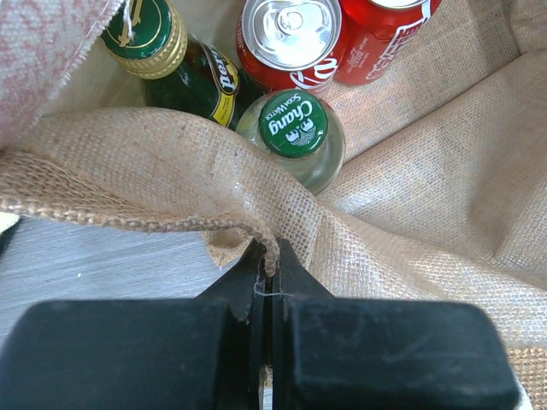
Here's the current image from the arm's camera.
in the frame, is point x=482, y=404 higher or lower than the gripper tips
lower

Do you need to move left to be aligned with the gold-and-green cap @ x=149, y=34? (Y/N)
Y

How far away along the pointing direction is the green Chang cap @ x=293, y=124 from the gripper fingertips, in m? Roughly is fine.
about 0.02 m

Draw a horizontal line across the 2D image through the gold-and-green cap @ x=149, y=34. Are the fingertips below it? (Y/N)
Y

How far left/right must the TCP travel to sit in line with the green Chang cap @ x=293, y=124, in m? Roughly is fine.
0.01 m to the right

